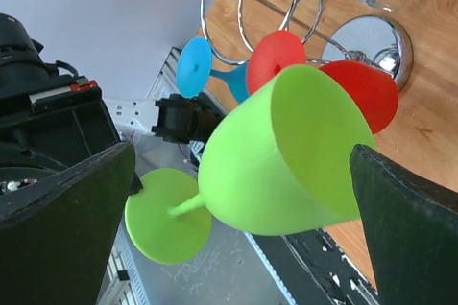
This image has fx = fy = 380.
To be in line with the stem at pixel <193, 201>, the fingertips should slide 1.6 inches to the left.
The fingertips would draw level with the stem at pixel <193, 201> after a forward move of 1.5 inches.
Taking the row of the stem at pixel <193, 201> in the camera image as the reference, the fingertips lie above it.
